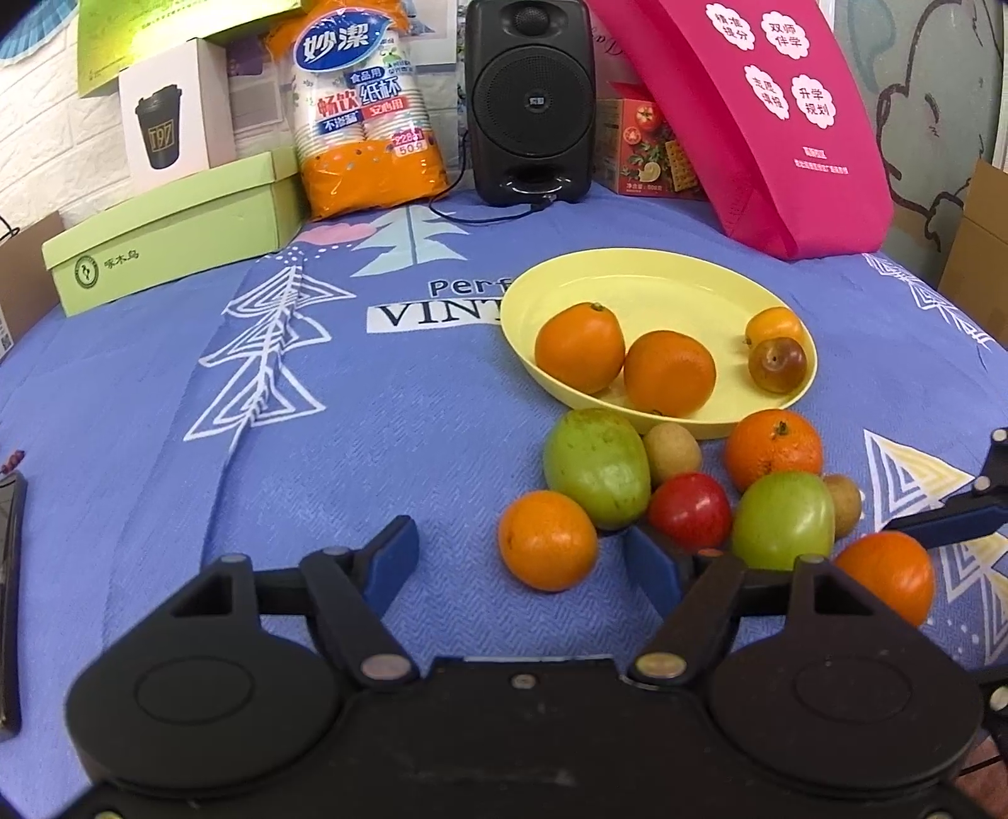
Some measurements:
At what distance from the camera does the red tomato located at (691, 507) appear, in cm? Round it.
Estimated at 14 centimeters.

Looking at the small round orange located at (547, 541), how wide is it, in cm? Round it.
Around 3 centimeters across.

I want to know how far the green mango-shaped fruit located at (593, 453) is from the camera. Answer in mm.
I'd estimate 162 millimeters.

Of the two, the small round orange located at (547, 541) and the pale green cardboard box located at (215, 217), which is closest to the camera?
Pretty sure it's the small round orange.

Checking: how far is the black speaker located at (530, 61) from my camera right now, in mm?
Depth: 349 millimeters.

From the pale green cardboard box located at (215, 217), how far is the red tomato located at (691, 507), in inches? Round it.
approx 17 inches

